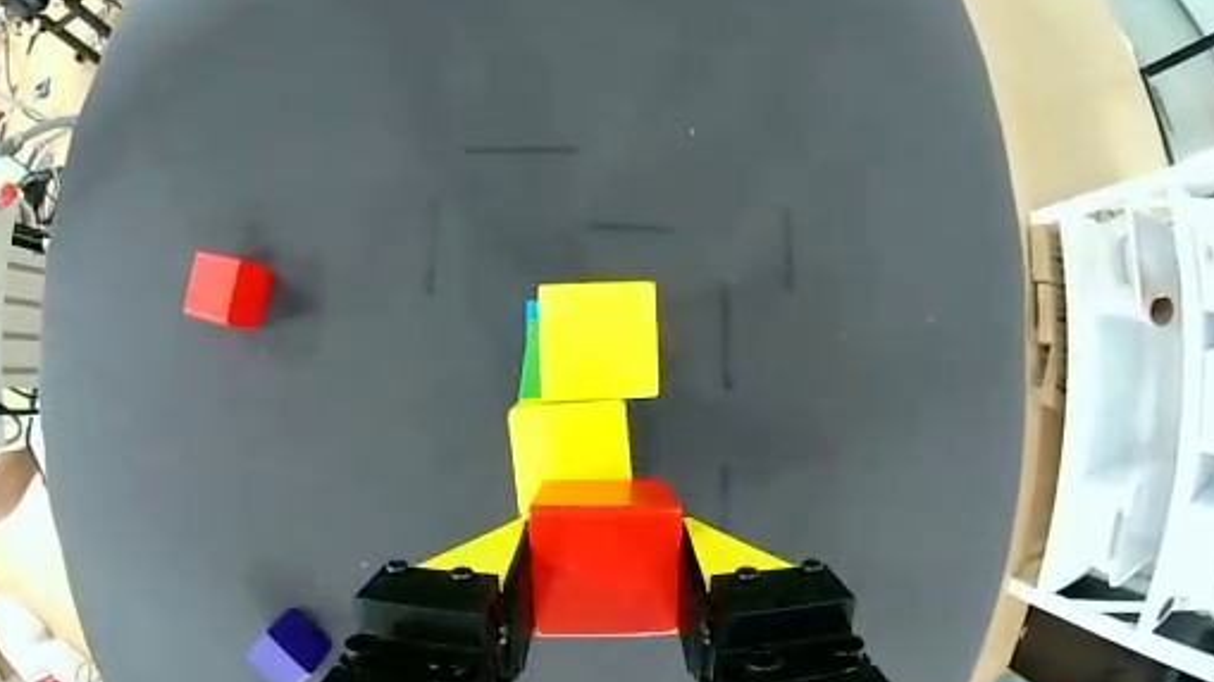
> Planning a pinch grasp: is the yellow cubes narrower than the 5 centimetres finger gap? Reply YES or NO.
YES.
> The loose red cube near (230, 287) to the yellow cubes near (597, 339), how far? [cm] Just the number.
17.0
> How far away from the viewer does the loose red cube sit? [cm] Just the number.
16.8
